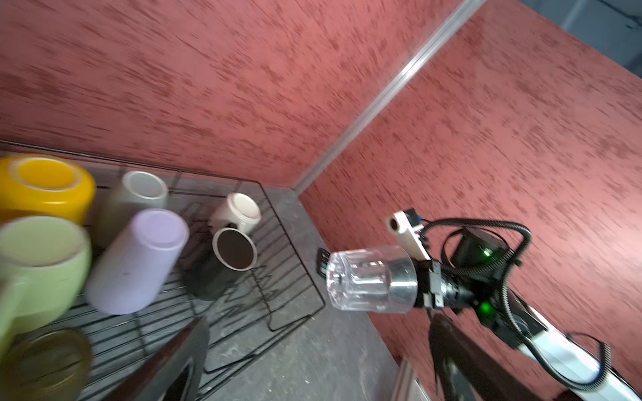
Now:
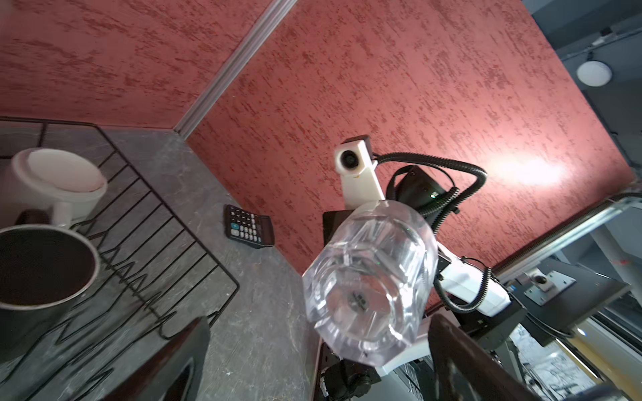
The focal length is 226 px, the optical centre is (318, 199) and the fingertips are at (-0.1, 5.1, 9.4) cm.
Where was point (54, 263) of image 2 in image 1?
[239, 249]
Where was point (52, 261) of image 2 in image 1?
[239, 248]
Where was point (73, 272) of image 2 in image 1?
[245, 256]
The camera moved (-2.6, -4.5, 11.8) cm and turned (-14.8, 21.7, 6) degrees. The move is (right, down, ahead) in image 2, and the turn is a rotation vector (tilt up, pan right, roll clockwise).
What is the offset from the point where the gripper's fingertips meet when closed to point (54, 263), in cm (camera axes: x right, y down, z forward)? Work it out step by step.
Match in image 1: (239, 249)
Lens distortion: small
With the camera's turn undone = (239, 249) rotated by (14.8, -21.7, -6) degrees = (131, 209)
Parallax in x = 131 - 54 = 77 px
Pixels from centre = 131 - 318 = -187 px
Depth = (focal length × move right - pixels from centre × move ahead) / parallax = (226 × (-2.6) - (-187) × 11.8) / 77 = (-587.6 - (-2206.6)) / 77 = 1619 / 77 = 21.0 cm
Right of the camera ≈ -24.6 cm
Down from the camera ≈ 5.6 cm
Offset = (right, down, depth) - fingertips = (-24.6, 5.6, 21.0) - (-0.1, 5.1, 9.4) = (-24.5, 0.5, 11.6) cm
Between the fingers? no
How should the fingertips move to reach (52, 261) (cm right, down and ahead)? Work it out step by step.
Match in image 1: (239, 248)
Lens distortion: small
With the camera's turn undone = (239, 248) rotated by (14.8, -21.7, -6) degrees = (131, 207)
Parallax in x = 131 - 52 = 79 px
Pixels from centre = 131 - 318 = -187 px
Depth = (focal length × move right - pixels from centre × move ahead) / parallax = (226 × (-2.6) - (-187) × 11.8) / 79 = (-587.6 - (-2206.6)) / 79 = 1619 / 79 = 20.5 cm
Right of the camera ≈ -24.2 cm
Down from the camera ≈ 5.3 cm
Offset = (right, down, depth) - fingertips = (-24.2, 5.3, 20.5) - (-0.1, 5.1, 9.4) = (-24.1, 0.2, 11.1) cm
Between the fingers? no
